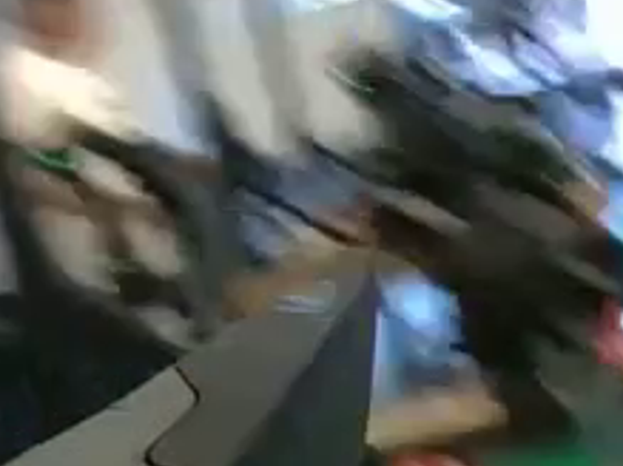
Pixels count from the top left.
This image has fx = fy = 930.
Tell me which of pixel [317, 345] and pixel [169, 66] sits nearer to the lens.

Pixel [317, 345].

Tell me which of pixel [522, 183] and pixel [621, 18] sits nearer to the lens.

Pixel [522, 183].

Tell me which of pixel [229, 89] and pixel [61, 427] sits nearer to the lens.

Pixel [61, 427].

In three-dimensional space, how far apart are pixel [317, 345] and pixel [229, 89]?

About 345cm.

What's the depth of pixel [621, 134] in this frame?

About 362cm.

